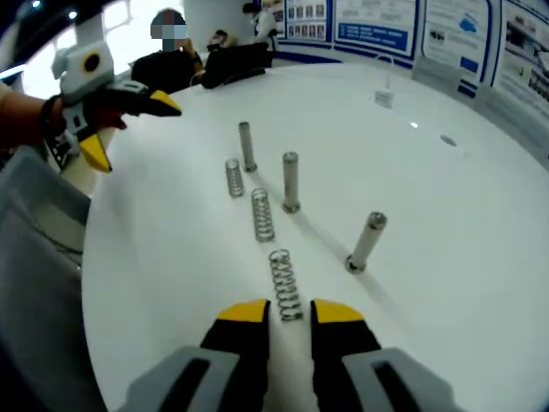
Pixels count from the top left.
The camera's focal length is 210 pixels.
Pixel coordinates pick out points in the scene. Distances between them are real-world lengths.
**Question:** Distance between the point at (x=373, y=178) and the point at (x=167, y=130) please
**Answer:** 368 millimetres

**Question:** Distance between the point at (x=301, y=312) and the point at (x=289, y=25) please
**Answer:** 4061 millimetres

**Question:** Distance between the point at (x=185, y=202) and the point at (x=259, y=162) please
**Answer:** 99 millimetres

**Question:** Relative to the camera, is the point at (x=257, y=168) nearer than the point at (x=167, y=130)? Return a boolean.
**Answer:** true

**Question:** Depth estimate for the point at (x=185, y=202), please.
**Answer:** 211 millimetres

